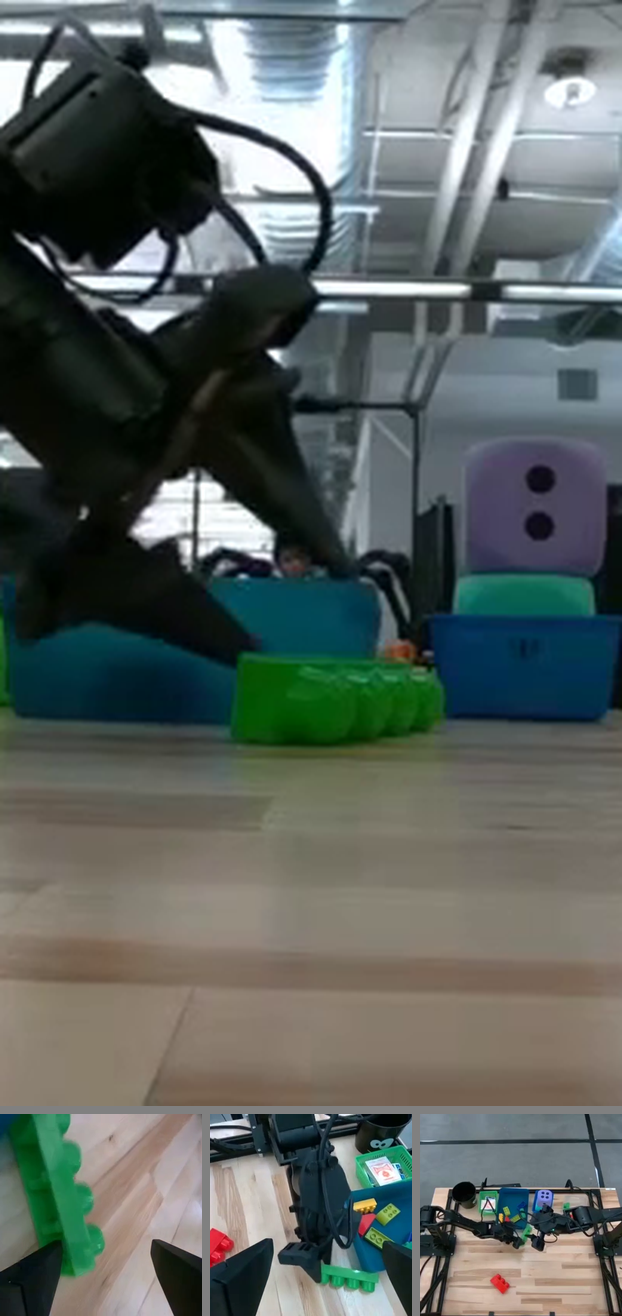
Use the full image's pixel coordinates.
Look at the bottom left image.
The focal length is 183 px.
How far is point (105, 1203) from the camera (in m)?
0.172
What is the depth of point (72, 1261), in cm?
10.5
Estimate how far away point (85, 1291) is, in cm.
14.4
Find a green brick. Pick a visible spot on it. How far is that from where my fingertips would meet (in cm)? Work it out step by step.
Where the fingertips would meet: at (110, 1248), depth: about 11.0 cm
Green brick: at (59, 1199), depth: about 10.6 cm
Ahead = object depth - fingertip depth = 10.6 - 11.0 = -0.4 cm
Right of the fingertips: about -3.0 cm
Down from the fingertips: about -2.9 cm
Total distance = sqrt(ahead^2 + right^2 + down^2) = sqrt((-0.4)^2 + (-3.0)^2 + (-2.9)^2) = 4.2 cm
